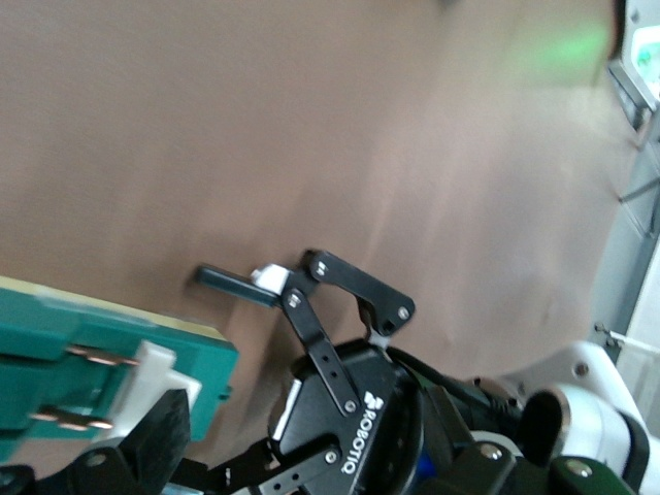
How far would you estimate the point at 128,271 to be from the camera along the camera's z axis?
0.567 ft

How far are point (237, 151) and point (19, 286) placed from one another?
0.104m

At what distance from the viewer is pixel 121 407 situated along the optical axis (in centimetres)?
14.2

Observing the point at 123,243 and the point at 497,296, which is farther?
the point at 497,296

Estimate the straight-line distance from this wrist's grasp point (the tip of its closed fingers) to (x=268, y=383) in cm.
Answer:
7.8

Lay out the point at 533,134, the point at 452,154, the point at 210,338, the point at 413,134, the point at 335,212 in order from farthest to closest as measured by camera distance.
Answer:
the point at 533,134, the point at 452,154, the point at 413,134, the point at 335,212, the point at 210,338

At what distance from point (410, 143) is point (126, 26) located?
0.577 feet

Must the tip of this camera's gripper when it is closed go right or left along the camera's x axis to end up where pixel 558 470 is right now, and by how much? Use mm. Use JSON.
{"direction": "right", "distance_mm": 65}

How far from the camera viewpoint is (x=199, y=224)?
7.42 inches

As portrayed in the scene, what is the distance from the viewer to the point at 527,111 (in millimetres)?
355

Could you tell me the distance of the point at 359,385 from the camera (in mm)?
182

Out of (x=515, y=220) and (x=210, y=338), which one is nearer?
(x=210, y=338)

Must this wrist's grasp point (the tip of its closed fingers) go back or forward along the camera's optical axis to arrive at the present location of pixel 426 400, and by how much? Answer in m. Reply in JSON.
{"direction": "back", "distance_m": 0.023}

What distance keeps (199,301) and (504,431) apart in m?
0.169

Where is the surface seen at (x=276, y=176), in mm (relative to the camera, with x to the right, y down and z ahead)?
(-29, -38, 209)

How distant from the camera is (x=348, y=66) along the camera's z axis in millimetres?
223

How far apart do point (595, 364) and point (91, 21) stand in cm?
27.9

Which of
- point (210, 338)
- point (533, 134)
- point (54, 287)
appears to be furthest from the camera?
point (533, 134)

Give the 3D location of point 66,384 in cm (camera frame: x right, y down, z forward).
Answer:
(-9.0, 4.6, 13.4)

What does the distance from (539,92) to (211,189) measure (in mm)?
321

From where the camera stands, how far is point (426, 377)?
202 mm

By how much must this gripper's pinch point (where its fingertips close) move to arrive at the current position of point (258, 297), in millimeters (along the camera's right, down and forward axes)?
(-22, -39, 12)

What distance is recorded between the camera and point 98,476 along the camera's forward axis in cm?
9.7

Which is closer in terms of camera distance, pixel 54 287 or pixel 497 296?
pixel 54 287

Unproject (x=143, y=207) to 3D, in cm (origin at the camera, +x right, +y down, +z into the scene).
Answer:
(-8.1, -1.8, 17.2)

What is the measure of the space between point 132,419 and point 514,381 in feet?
0.703

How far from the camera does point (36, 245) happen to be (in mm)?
150
